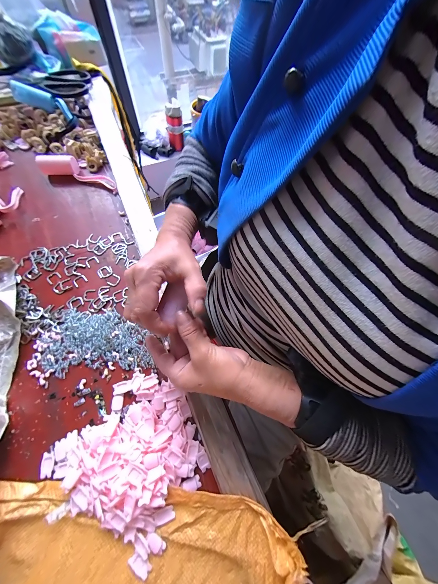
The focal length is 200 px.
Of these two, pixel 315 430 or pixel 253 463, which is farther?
pixel 253 463

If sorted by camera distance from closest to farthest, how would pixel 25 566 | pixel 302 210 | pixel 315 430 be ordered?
pixel 302 210
pixel 315 430
pixel 25 566

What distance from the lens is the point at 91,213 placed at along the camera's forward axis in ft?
1.25

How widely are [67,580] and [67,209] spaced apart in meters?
0.50

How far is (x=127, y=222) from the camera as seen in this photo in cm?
37.5

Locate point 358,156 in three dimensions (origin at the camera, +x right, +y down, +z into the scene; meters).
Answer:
(0.079, -0.076, 0.113)

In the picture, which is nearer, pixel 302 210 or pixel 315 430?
pixel 302 210

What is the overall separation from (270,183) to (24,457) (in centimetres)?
40.7

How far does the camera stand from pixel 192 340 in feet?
0.67

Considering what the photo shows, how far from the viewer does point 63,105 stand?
0.43 metres

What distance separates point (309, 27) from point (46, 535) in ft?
1.65

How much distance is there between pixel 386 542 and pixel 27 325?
880mm

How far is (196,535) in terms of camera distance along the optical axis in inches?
8.79

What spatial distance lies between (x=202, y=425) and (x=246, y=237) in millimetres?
237

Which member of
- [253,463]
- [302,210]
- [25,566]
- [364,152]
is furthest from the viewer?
[253,463]

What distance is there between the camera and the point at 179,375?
0.21m

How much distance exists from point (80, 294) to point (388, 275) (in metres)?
0.38

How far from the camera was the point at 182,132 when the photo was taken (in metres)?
1.05

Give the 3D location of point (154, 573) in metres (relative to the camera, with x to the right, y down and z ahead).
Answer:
(-0.070, 0.302, 0.214)

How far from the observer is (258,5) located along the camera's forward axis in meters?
0.13

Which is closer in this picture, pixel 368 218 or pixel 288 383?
pixel 368 218

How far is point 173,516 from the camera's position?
22.7cm

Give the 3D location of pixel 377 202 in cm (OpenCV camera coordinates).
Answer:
(9.3, -5.2, 11.7)
